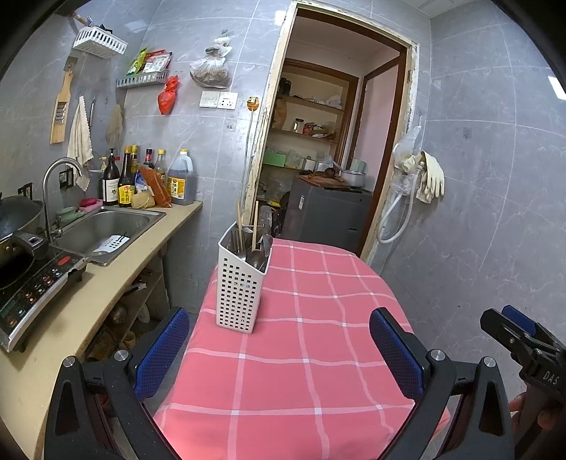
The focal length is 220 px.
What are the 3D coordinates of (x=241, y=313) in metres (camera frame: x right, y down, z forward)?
(-0.064, 0.111, 0.351)

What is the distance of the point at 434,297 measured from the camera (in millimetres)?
753

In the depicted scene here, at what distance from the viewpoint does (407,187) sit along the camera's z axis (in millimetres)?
883

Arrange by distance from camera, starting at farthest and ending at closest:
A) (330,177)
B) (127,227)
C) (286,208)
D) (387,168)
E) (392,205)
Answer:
(286,208) → (330,177) → (387,168) → (392,205) → (127,227)

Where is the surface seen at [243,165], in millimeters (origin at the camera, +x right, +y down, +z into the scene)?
(-166, -374, 943)

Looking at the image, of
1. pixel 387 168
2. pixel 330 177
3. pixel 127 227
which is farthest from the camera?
pixel 330 177

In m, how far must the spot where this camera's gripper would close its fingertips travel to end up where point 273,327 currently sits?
0.286

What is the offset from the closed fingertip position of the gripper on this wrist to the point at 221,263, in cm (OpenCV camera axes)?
(-8.4, -1.1, 18.2)

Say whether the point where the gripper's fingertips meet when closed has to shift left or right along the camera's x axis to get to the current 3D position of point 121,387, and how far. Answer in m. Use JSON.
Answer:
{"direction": "left", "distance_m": 0.052}

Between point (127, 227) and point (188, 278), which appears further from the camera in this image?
point (188, 278)

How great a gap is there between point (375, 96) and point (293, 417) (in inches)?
83.63

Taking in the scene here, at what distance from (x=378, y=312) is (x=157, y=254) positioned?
1072 mm

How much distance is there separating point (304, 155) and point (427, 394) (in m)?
2.383

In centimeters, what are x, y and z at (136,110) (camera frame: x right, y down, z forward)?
(-72.0, -68.6, 75.5)

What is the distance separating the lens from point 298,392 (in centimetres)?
25.1

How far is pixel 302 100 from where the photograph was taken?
1868 mm

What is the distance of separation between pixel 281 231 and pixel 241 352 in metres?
1.706

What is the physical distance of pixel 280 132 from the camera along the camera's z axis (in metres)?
2.076

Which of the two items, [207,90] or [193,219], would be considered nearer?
[207,90]

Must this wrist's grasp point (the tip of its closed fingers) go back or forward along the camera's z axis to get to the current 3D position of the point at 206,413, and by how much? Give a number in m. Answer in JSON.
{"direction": "forward", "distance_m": 0.068}

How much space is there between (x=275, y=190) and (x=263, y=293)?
1.891 meters

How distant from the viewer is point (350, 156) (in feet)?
6.336

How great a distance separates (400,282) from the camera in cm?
101.7

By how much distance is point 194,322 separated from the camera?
121.5 cm

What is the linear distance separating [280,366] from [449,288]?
0.783 m

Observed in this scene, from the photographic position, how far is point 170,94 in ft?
2.292

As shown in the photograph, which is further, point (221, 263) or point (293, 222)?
point (293, 222)
